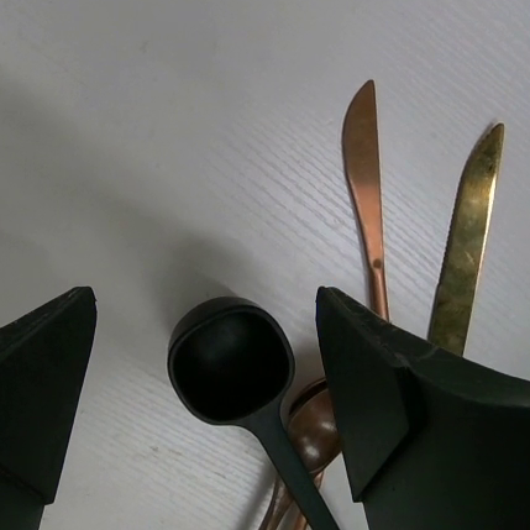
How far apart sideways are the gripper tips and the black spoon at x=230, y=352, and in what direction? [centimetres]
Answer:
right: 0.9 cm
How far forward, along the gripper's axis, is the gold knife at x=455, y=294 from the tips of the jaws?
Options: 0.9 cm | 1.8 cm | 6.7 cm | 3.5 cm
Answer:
3.5 cm
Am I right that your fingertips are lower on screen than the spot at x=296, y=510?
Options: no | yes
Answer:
no
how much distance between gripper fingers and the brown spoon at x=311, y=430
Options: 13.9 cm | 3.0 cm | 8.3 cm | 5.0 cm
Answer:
8.3 cm
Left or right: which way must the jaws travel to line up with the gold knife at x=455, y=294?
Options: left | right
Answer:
right
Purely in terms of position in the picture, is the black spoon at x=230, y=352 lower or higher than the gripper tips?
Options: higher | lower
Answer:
lower
